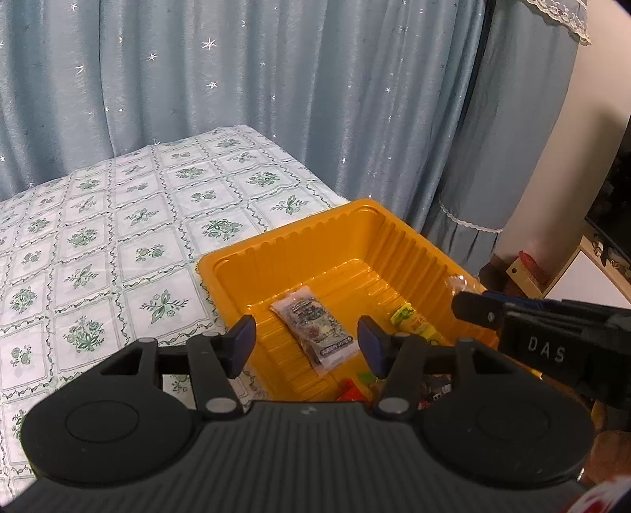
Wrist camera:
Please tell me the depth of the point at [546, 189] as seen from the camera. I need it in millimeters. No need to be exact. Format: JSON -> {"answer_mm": 1048}
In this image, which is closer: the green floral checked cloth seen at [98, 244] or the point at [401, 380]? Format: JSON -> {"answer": "point at [401, 380]"}
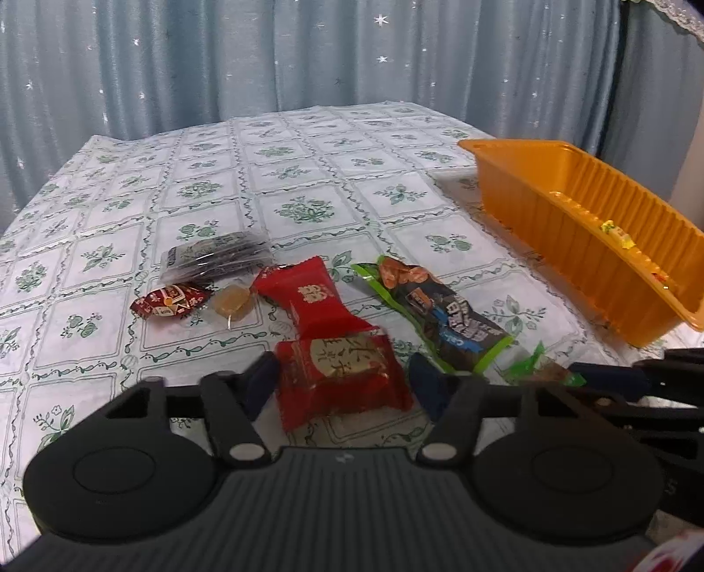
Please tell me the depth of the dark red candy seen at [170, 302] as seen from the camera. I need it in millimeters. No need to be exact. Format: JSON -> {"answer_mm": 189}
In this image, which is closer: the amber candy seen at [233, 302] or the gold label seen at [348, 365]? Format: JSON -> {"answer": "gold label"}
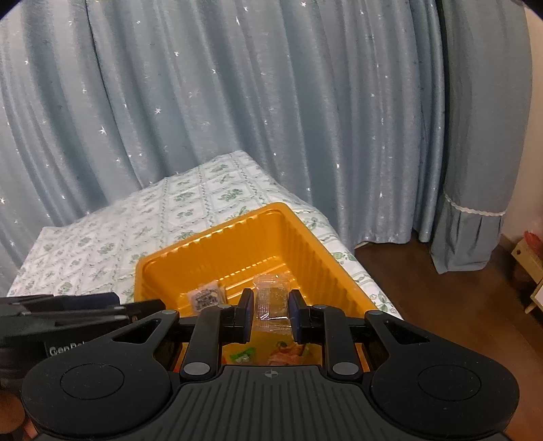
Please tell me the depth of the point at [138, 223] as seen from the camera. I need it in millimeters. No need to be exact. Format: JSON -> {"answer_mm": 525}
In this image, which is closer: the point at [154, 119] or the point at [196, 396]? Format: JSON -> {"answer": "point at [196, 396]"}
